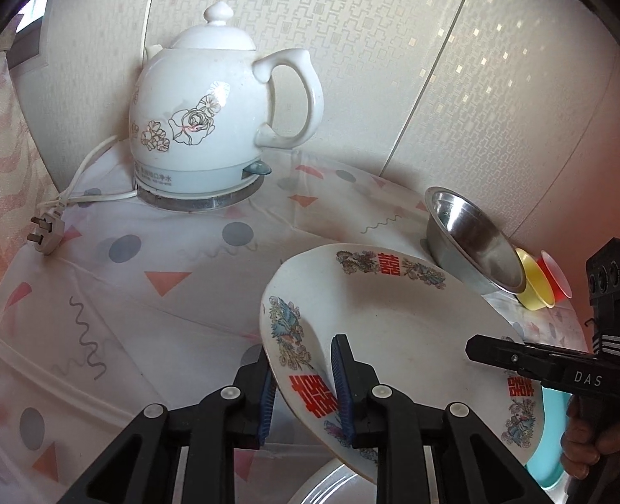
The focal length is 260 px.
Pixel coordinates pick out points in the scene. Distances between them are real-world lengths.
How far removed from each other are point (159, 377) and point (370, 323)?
5.70 inches

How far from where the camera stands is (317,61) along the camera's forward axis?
0.871 ft

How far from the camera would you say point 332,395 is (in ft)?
0.331

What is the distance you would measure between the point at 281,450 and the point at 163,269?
15.1cm

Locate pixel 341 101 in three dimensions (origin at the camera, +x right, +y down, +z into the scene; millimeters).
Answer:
(44, -207, 308)

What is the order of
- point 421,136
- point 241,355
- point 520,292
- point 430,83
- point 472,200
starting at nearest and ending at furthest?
point 241,355, point 520,292, point 430,83, point 421,136, point 472,200

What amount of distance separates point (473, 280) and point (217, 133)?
283 mm

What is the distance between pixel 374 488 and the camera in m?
0.107

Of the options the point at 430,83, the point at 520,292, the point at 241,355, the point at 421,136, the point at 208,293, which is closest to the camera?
the point at 241,355

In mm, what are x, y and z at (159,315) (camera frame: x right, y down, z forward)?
(-102, 41, 149)

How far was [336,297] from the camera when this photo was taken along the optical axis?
171 millimetres

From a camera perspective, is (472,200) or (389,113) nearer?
(389,113)

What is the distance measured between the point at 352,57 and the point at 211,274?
0.309m

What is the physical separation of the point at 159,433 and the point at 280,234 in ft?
0.640

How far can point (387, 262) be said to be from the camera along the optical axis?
20.1cm

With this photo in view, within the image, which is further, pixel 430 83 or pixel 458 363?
pixel 430 83

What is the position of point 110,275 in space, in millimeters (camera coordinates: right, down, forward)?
(-153, 14, 154)

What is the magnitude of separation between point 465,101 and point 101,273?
485 millimetres

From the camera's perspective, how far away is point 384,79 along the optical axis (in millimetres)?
281

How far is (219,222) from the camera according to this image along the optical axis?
0.222 metres

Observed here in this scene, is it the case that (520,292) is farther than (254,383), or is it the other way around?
(520,292)

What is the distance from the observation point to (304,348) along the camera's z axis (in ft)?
0.390

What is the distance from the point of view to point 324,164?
1.158 ft
